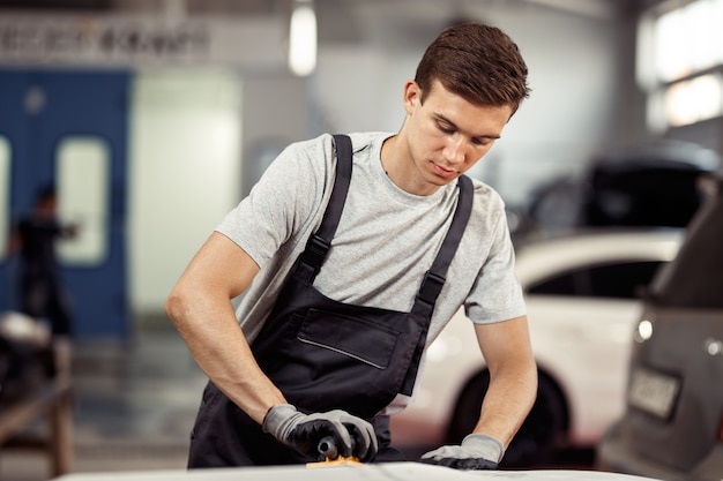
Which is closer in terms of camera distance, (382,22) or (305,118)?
(305,118)

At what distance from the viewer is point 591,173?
1237 centimetres

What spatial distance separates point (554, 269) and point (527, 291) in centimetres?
24

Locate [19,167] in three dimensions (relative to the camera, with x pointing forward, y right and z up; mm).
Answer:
(14688, -3931, 835)

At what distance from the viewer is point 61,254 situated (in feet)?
49.0

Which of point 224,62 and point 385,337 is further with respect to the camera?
point 224,62

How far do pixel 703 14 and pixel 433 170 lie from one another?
1557cm

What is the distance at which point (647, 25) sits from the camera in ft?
63.5

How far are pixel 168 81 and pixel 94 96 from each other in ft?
5.27

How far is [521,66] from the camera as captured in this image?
103 inches

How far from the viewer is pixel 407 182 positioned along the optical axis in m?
2.80

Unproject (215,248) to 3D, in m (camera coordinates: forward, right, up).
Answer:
(2.65, -0.30, -0.02)

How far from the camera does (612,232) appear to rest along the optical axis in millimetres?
8320

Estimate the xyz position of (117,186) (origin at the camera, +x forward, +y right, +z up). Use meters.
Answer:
(14.85, -2.84, 0.63)

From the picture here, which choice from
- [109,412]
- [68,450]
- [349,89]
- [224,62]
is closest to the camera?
[68,450]

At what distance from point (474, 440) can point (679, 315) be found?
83.0 inches

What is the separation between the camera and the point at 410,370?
9.34 ft

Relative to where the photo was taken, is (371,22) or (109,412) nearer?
(109,412)

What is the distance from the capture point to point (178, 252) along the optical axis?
16.4 m

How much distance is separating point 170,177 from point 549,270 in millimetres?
9286

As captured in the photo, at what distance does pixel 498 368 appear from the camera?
2.90 m

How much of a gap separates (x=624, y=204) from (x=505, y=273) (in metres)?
9.71

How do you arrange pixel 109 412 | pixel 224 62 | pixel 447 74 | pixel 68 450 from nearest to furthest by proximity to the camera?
pixel 447 74, pixel 68 450, pixel 109 412, pixel 224 62
